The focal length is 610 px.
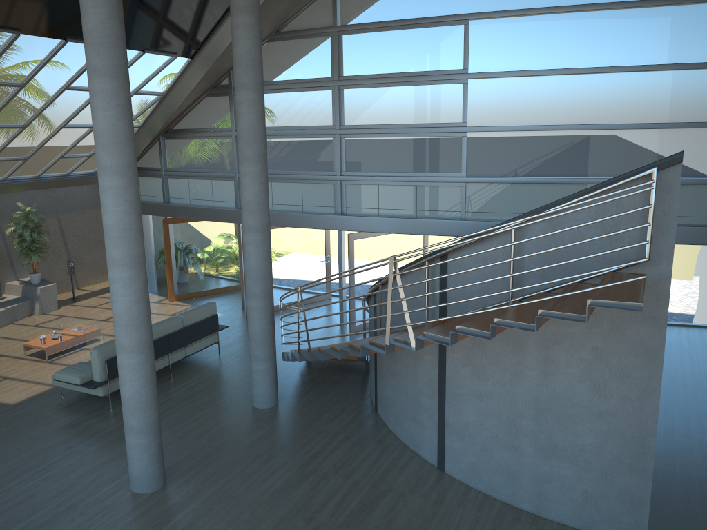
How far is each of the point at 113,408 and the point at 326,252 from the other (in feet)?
21.4

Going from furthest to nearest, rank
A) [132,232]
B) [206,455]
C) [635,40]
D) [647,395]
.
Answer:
1. [635,40]
2. [206,455]
3. [132,232]
4. [647,395]

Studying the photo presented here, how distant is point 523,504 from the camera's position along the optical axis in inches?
248

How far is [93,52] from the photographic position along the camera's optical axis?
5.75 m

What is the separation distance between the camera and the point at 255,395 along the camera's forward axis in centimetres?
875

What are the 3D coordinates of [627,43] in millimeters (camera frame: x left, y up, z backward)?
(-4346, 3513, -9719)

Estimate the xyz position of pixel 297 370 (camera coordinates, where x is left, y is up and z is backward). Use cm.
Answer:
(92, -175, -1011)

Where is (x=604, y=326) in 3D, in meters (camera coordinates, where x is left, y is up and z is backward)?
(-2.25, -0.55, -5.49)

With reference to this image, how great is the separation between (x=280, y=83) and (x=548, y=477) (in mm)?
8955

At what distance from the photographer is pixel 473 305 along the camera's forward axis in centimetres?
631

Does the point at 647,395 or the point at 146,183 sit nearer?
the point at 647,395

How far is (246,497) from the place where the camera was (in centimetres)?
661

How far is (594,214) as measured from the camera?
17.6 ft

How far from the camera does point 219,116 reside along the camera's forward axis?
13.1 m

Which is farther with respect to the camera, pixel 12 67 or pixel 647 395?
pixel 12 67

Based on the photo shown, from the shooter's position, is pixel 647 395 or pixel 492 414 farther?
pixel 492 414

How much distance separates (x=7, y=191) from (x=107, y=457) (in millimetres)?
7949

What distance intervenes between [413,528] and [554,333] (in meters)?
2.37

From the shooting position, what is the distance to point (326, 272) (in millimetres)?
14282

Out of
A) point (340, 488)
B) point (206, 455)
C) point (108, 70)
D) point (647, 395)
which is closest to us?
point (647, 395)

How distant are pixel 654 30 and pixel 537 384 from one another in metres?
6.71

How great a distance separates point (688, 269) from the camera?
55.3 ft

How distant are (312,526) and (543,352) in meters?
2.85
